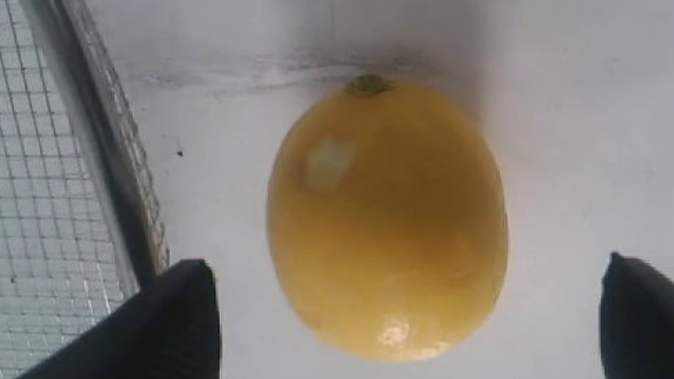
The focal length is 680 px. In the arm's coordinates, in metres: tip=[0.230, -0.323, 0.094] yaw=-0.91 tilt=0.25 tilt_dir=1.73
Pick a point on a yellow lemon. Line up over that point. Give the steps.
Yellow lemon: pixel (387, 217)
Going straight down, the gripper lands at: (423, 275)
Error right in the image ≈ -0.008 m
Error up in the image ≈ 0.011 m
Image right, in the arm's axes = (cos(yaw), sin(yaw)) = (cos(-0.91), sin(-0.91)) = (0.614, -0.790)
Image up, in the arm's axes = (-sin(yaw), cos(yaw)) = (0.790, 0.614)
Move = error right × image right + error up × image up = -0.008 × (0.614, -0.790) + 0.011 × (0.790, 0.614) = (0.004, 0.013) m
Goal = tip + move = (0.230, -0.323) + (0.004, 0.013) = (0.234, -0.310) m
Distance to move = √(0.004² + 0.013²) = 0.014 m
Already lined up (within 0.02 m)? 0.014 < 0.02, so yes
